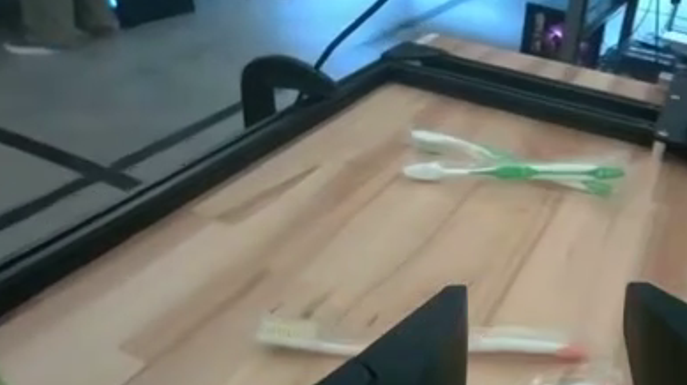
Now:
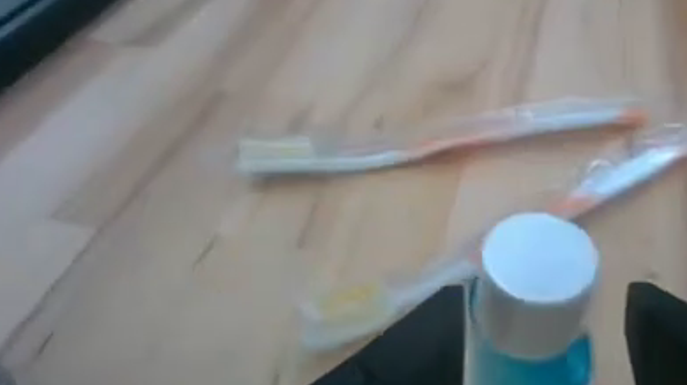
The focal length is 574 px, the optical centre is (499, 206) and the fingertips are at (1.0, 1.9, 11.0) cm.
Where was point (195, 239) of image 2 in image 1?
out of view
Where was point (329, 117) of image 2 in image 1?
[339, 305]
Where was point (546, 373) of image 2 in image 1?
out of view
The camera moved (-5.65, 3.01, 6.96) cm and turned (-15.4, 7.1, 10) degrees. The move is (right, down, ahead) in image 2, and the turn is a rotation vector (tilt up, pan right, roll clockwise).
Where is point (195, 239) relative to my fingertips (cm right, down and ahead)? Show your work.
Same point in image 1: out of view, so can't triangulate
Estimated depth ≈ 21.9 cm
Right of the camera = (x − centre x) × depth / focal length = (195 − 499) × 21.9 / 574 = -11.6 cm
Down from the camera = (y − centre y) × depth / focal length = (239 − 206) × 21.9 / 574 = 1.3 cm
From the fingertips = (right, down, depth) − fingertips = (-11.6, 1.3, 21.9) − (1.0, 1.9, 11.0) = (-12.6, -0.6, 10.9) cm
Is that point where the fingertips would close? no
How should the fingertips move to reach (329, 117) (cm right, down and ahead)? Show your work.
Same point in image 1: (339, 305)
Lens distortion: small
Without the rotation = (339, 305) rotated by (15.4, -7.1, -10) degrees = (269, 184)
Parallax in y = 184 − 117 = 67 px
Pixels from centre = 184 − 206 = -22 px
Depth = (focal length × move down − pixels from centre × move ahead) / parallax = (574 × 3.01 − (-22) × 6.96) / 67 = (1727.74 − (-153.12)) / 67 = 1880.86 / 67 = 28.1 cm
Right of the camera = (x − centre x) × depth / focal length = (329 − 499) × 28.1 / 574 = -8.3 cm
Down from the camera = (y − centre y) × depth / focal length = (117 − 206) × 28.1 / 574 = -4.4 cm
From the fingertips = (right, down, depth) − fingertips = (-8.3, -4.4, 28.1) − (1.0, 1.9, 11.0) = (-9.3, -6.3, 17.1) cm
Is that point where the fingertips would close? no
